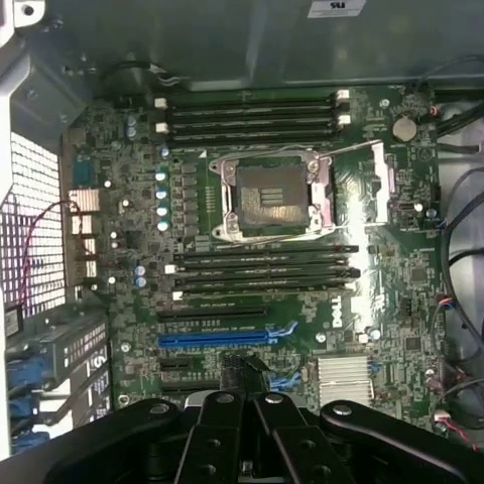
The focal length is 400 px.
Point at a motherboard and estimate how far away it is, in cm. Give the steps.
Pixel: (259, 224)
Edges: (75, 265), (437, 255)
Size in the image = √((437 - 75)² + (265 - 255)²) = 362 px
Real size ≈ 30.0 cm
Depth = focal length × real size / size in the image = 400 × 30.0 / 362 = 33.1 cm
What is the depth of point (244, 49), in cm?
27.1
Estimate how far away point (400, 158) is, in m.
0.334
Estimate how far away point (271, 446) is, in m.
0.086
